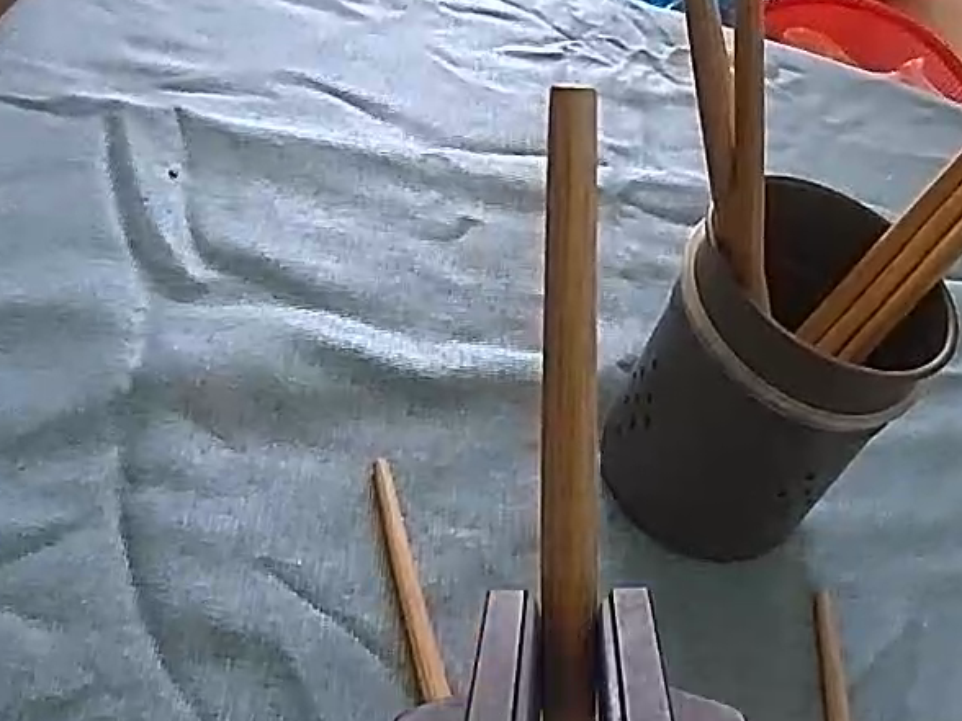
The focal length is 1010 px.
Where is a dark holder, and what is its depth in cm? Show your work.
Location: (727, 430)
Edges: (672, 290), (852, 456)
Span in the image = √((852 - 672)² + (456 - 290)²) = 245 px
Actual span ≈ 7.1 cm
Distance from the camera = focal length · actual span / span in the image = 1010 · 7.1 / 245 = 29.3 cm
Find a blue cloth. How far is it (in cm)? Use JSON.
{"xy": [8, 579], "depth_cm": 24.3}
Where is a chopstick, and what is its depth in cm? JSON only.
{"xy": [427, 667], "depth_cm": 26.5}
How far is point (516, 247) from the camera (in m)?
0.404
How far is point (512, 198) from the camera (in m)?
0.424
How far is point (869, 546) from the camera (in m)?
0.349
